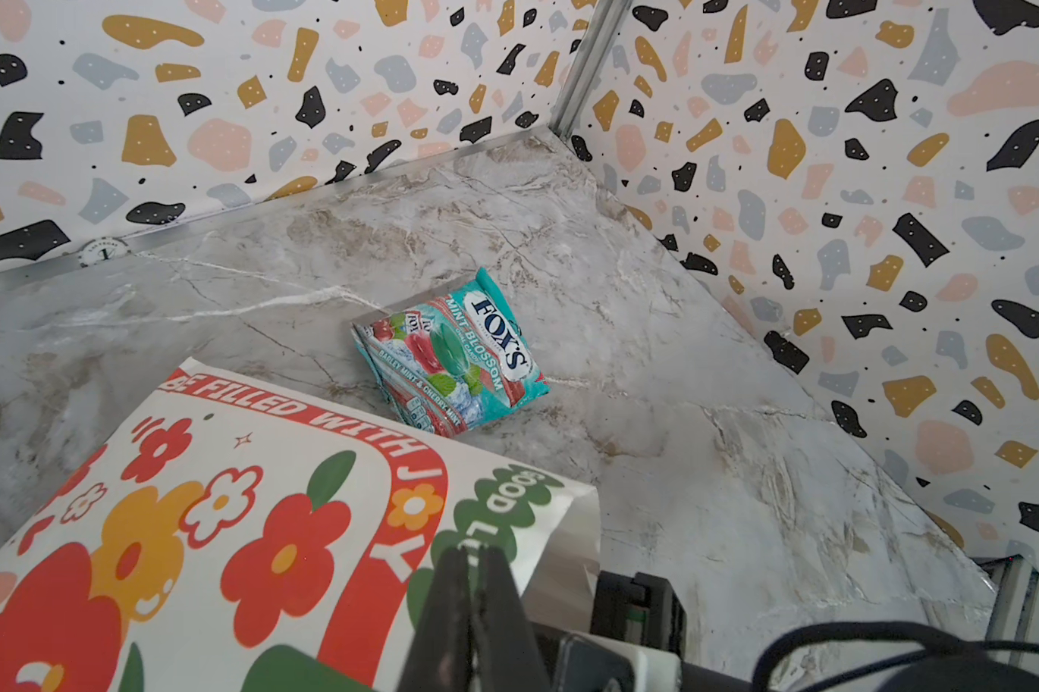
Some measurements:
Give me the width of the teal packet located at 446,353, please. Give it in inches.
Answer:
Close to 5.5 in.
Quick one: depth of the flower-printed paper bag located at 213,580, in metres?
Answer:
About 0.167 m.
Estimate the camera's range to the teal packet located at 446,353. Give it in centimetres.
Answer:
I'd say 44.7 cm.
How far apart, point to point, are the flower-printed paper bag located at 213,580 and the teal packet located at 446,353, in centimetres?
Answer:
Somewhere around 28.8 cm.
